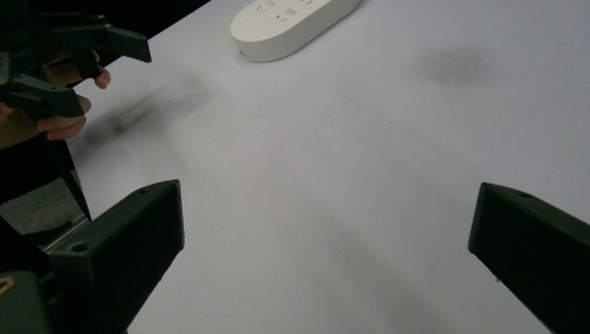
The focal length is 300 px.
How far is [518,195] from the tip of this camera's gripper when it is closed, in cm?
6.0

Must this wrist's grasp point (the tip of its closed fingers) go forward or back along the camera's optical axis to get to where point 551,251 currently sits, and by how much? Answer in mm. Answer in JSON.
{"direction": "back", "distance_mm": 47}

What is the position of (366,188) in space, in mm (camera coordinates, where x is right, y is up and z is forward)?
(55, -16, 228)

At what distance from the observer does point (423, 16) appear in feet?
1.055

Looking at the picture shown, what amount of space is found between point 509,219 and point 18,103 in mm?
303

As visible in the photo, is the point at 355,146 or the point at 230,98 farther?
the point at 230,98

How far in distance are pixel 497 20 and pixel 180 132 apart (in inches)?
13.30

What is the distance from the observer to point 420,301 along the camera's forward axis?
0.177 meters

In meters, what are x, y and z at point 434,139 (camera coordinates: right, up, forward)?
(0.109, 0.022, 0.234)

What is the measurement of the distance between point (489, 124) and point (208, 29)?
0.391 meters

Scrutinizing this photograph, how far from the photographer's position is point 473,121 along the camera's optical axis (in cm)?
23.2

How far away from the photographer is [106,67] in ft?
1.553

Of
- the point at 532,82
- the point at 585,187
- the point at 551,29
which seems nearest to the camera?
the point at 585,187

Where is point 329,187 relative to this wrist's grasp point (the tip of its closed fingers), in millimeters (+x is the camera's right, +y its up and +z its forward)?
(19, -7, 125)

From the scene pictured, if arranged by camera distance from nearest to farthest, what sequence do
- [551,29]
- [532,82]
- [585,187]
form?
[585,187]
[532,82]
[551,29]

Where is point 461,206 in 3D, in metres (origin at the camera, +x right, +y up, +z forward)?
(0.112, -0.026, 0.200)

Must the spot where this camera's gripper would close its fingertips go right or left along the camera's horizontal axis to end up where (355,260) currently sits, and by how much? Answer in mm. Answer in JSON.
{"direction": "right", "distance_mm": 32}

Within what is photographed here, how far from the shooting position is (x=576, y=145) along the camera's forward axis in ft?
0.656

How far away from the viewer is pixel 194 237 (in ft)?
0.815

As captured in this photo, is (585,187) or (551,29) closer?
(585,187)

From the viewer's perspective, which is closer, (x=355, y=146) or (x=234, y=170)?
(x=355, y=146)

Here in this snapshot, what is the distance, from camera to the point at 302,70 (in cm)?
32.9

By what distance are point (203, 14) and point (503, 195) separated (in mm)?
515

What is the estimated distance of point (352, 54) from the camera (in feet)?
1.047

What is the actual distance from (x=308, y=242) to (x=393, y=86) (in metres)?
0.163

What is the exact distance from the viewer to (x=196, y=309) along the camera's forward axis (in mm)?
213

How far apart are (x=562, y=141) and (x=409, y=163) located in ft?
0.327
